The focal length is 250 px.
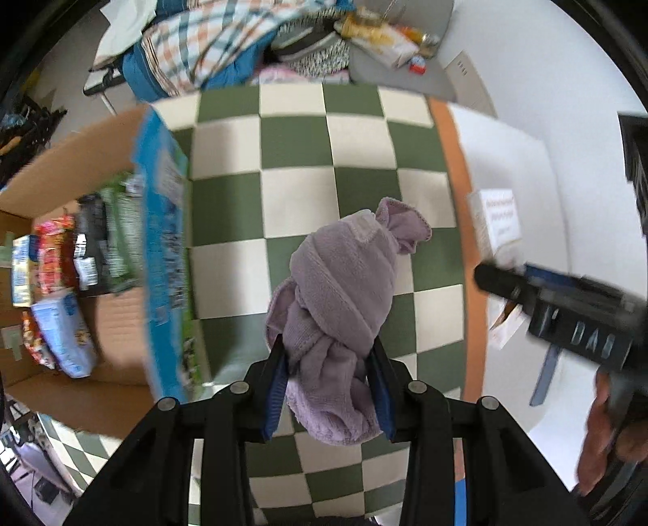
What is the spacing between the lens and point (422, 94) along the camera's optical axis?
602mm

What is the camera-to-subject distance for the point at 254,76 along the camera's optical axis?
56.2 cm

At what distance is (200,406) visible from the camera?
0.068 meters

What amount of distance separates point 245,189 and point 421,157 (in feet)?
0.711

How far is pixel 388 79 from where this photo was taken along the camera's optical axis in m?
0.578

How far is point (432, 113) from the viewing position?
280 millimetres

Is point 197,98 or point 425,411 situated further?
point 197,98

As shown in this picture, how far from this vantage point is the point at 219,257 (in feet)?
0.753

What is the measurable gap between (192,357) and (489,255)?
0.268 meters

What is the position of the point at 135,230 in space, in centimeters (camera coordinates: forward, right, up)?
(16.6, -16.6, 4.0)

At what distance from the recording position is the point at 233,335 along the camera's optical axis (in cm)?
23.2

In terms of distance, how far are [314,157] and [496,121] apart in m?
0.373

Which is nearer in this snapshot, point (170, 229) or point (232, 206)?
point (170, 229)

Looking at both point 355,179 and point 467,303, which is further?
point 467,303

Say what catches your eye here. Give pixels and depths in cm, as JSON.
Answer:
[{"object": "blue carton", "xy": [162, 243], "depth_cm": 15.1}, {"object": "orange strip", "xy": [450, 162], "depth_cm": 28.4}, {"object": "grey cushion", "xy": [405, 77], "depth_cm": 58.6}, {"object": "knotted lilac cloth", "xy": [344, 279], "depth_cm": 9.4}]

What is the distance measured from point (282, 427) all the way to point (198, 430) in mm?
219

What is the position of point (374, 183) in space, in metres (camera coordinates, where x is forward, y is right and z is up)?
(0.261, 0.053, 0.103)

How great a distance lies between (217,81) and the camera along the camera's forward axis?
0.524m
